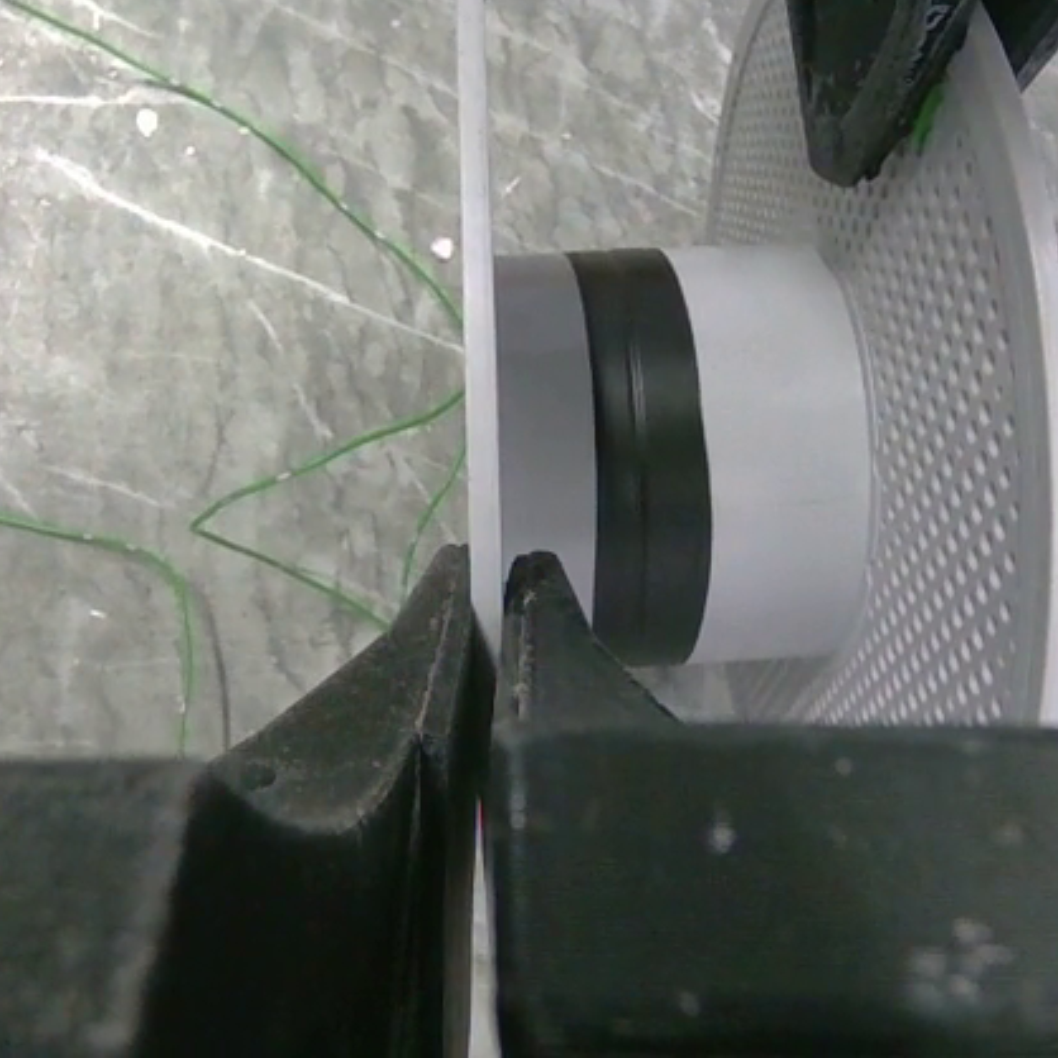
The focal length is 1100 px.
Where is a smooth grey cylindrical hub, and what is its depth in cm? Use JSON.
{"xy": [682, 474], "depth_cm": 17.7}
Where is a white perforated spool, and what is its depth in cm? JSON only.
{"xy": [935, 236], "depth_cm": 15.2}
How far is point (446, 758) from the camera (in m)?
0.081
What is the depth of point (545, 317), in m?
0.182
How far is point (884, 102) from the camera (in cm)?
14.7
